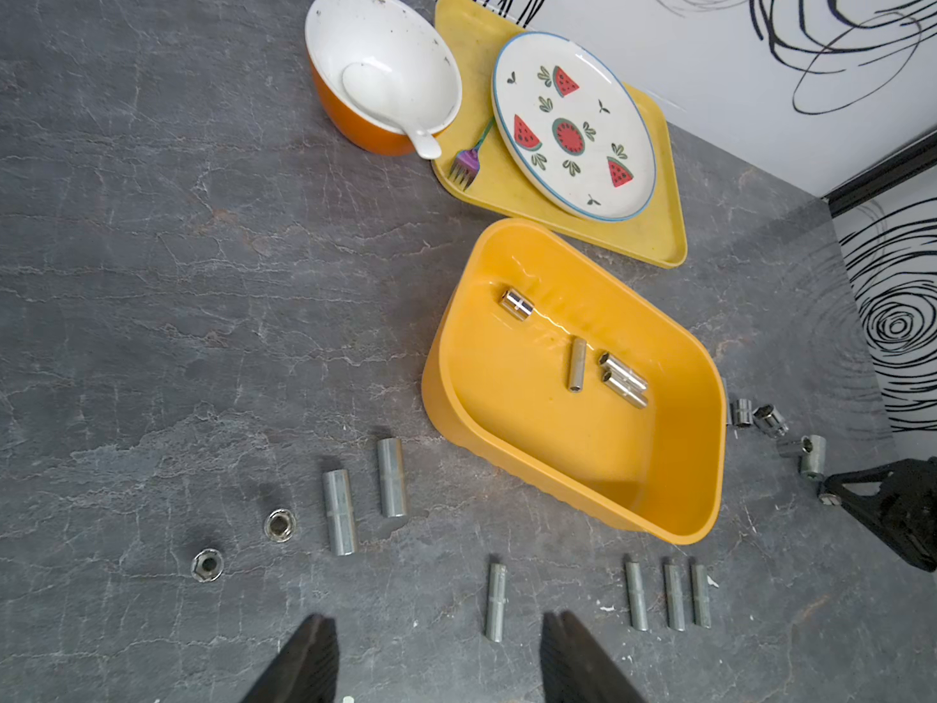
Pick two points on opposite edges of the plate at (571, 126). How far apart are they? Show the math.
Physical span ≈ 20.5 cm
Edges: (518, 36), (625, 219)
Apparent span = √((625 − 518)² + (219 − 36)²) = 212 px
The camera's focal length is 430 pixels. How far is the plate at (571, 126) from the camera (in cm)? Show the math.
Depth = focal length × physical span ÷ apparent span = 430 × 20.5 ÷ 212 = 41.6 cm
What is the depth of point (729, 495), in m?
0.42
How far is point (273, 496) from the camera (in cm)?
26.0
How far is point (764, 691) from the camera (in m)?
0.38
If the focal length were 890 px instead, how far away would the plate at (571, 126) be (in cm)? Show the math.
Depth = focal length × physical span ÷ apparent span = 890 × 20.5 ÷ 212 = 86.1 cm
